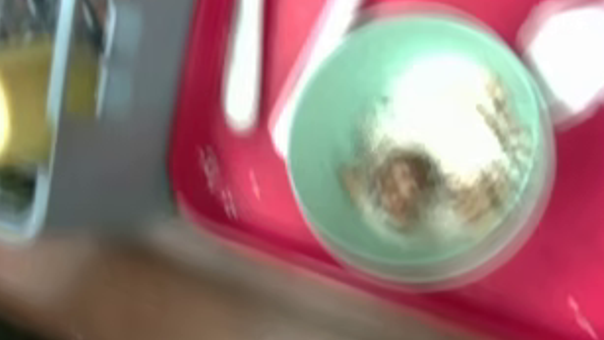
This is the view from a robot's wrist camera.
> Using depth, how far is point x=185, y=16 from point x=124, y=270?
The distance from point x=185, y=16 to point x=124, y=270 is 174 millimeters.
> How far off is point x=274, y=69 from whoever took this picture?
The camera sees point x=274, y=69 at a depth of 371 millimeters.
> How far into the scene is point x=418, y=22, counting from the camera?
The depth of point x=418, y=22 is 311 millimeters.
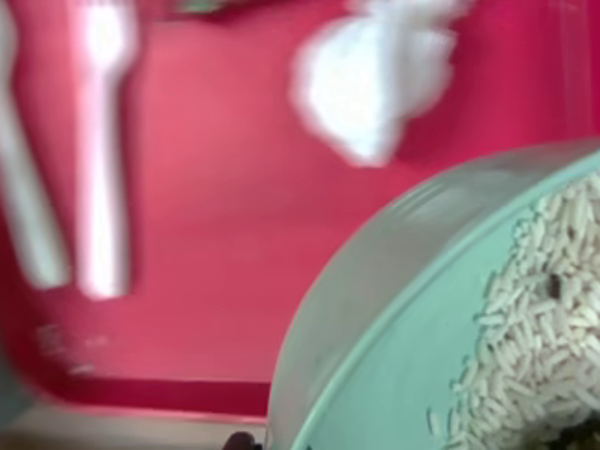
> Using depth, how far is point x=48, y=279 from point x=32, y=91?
The distance from point x=48, y=279 to point x=32, y=91 is 95 millimeters.
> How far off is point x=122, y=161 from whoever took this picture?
The camera sees point x=122, y=161 at a depth of 280 millimeters.
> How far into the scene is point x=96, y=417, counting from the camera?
The depth of point x=96, y=417 is 317 millimeters.
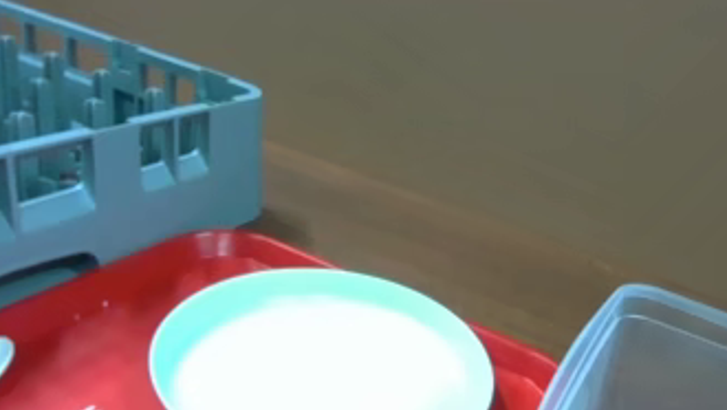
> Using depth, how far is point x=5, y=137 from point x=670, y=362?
The distance from point x=5, y=137 to point x=670, y=362 is 556 millimeters.
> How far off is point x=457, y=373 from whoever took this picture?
The camera sees point x=457, y=373 at a depth of 410 millimeters.
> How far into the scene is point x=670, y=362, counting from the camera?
The depth of point x=670, y=362 is 336 millimeters.
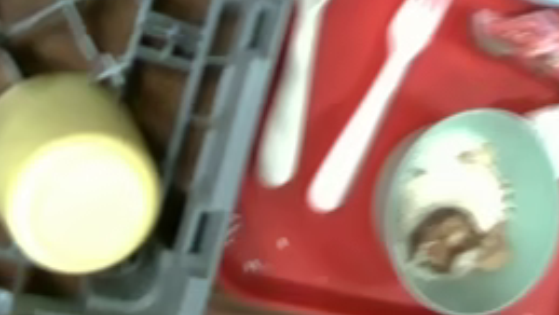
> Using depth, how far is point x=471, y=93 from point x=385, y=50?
The distance from point x=471, y=93 to point x=385, y=50 is 67 millimeters.
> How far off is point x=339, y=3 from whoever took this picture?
The camera sees point x=339, y=3 at a depth of 405 millimeters.
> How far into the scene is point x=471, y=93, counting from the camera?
The depth of point x=471, y=93 is 438 millimeters.
